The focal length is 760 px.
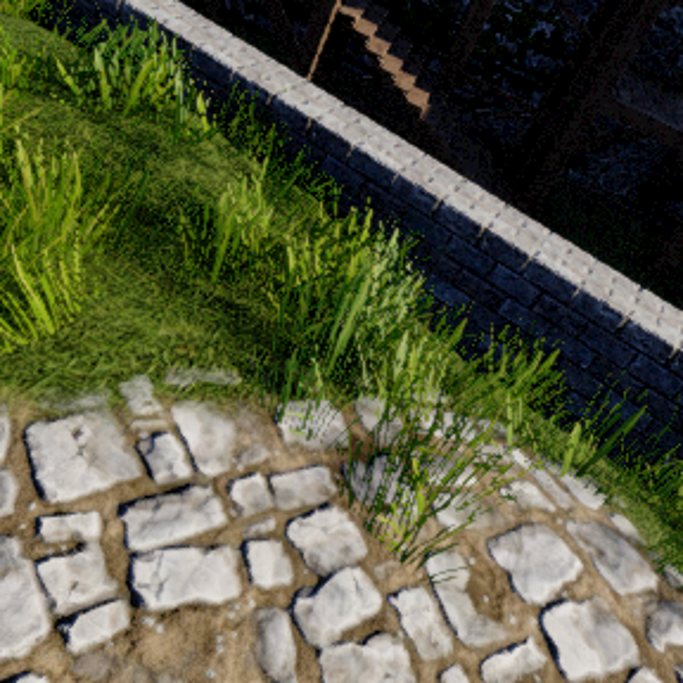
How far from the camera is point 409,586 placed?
3.00m

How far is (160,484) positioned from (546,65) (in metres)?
16.2

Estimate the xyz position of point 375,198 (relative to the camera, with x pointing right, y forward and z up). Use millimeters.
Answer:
(260, 5532, 1093)

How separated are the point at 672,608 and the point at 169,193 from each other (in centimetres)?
318

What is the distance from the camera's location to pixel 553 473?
399 centimetres

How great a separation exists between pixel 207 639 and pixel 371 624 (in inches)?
22.9

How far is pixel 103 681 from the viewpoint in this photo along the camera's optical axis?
94.8 inches

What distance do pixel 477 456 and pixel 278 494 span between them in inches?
36.9

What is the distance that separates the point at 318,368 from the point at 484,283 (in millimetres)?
2243

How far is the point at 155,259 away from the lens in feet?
12.3

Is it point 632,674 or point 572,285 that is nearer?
point 632,674

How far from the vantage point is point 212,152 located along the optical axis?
15.3ft

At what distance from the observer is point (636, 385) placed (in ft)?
17.5

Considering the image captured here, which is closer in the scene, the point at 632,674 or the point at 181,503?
the point at 181,503

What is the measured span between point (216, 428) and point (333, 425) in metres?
0.52

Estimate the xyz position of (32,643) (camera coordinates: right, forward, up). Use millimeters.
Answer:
(-898, 2407, -853)

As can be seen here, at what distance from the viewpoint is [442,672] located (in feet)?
9.26

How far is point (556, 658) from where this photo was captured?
9.95 feet

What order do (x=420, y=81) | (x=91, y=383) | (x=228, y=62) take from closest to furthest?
(x=91, y=383) → (x=228, y=62) → (x=420, y=81)

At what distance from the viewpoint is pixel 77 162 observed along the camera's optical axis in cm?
324

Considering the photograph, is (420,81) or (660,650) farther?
(420,81)

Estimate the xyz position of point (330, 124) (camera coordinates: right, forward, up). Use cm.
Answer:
(-8, 548, 164)

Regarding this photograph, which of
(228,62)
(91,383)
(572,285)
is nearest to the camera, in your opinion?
(91,383)
